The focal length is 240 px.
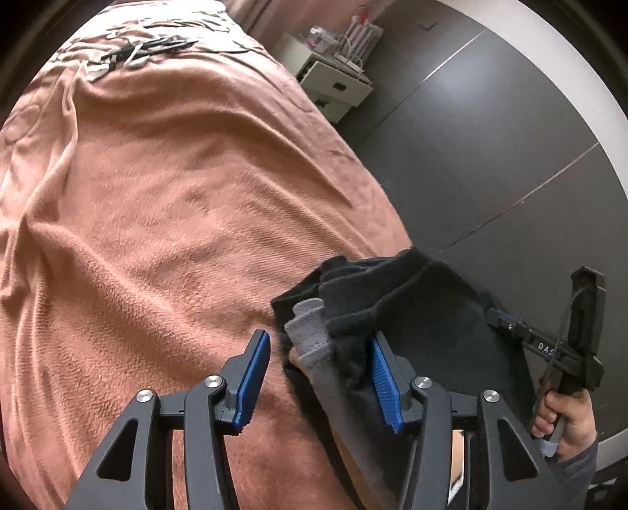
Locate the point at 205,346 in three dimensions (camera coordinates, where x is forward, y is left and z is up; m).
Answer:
(0.113, 0.058, -0.039)

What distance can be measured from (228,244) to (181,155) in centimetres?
8.9

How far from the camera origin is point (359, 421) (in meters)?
0.100

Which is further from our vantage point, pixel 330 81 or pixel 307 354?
pixel 330 81

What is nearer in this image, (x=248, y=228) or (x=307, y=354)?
(x=307, y=354)

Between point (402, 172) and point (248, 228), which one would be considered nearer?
point (248, 228)

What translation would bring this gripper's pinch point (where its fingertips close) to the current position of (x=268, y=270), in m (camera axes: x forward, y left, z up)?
(0.031, 0.032, 0.036)

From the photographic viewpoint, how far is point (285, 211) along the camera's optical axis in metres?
0.187

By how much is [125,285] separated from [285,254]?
0.110 metres

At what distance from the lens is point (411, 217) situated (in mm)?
1084

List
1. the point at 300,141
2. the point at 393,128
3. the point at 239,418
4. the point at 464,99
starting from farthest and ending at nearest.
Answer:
the point at 393,128
the point at 464,99
the point at 300,141
the point at 239,418

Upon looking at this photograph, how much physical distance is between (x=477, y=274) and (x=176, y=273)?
3.667 ft

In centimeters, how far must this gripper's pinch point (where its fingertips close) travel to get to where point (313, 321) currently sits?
1.5

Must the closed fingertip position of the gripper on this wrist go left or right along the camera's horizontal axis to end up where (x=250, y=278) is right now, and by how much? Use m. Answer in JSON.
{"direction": "left", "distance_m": 0.042}

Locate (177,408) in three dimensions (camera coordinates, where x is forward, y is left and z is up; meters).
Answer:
(0.064, 0.048, -0.047)

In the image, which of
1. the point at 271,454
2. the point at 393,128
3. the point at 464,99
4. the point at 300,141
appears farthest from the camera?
the point at 393,128

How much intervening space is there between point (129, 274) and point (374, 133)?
4.191 feet

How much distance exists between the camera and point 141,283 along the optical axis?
11.2 cm

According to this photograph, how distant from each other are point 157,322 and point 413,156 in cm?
117.7

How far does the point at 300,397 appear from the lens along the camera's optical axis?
0.136 metres

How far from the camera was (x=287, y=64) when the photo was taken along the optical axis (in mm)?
777

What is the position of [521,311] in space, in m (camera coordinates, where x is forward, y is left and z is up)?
(0.767, -0.905, -0.175)

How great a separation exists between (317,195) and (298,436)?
198mm

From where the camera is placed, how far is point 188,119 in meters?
0.159

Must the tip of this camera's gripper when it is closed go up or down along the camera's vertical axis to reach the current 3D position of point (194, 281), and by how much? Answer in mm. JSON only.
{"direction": "up", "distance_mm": 29}

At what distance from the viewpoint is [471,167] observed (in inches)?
31.47

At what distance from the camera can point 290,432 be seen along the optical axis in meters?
0.118
